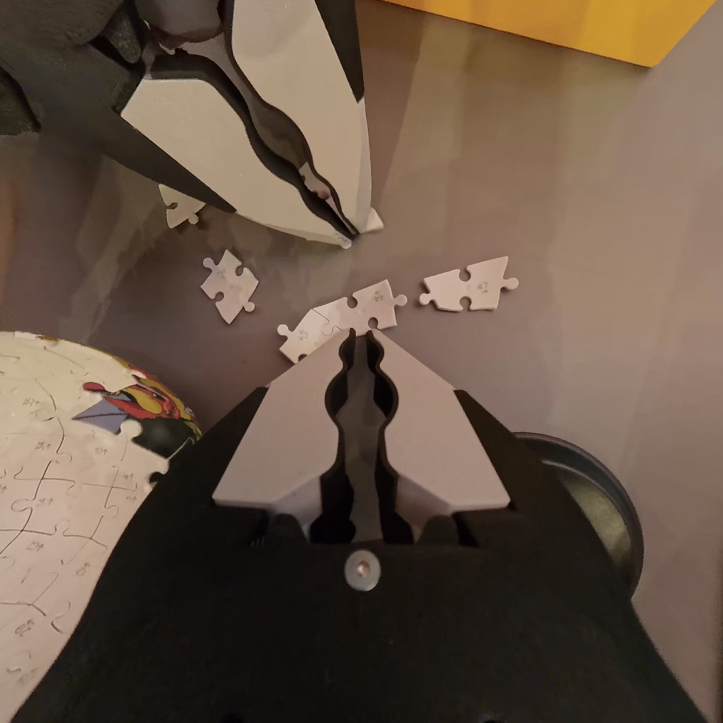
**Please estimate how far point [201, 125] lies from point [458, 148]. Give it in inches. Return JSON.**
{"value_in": 5}

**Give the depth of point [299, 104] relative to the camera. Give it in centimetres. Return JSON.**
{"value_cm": 10}

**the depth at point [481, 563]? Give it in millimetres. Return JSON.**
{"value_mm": 51}

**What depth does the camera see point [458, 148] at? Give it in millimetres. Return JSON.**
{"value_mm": 155}

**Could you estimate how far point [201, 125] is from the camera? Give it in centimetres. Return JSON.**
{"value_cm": 10}

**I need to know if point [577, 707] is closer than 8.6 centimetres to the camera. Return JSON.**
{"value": true}

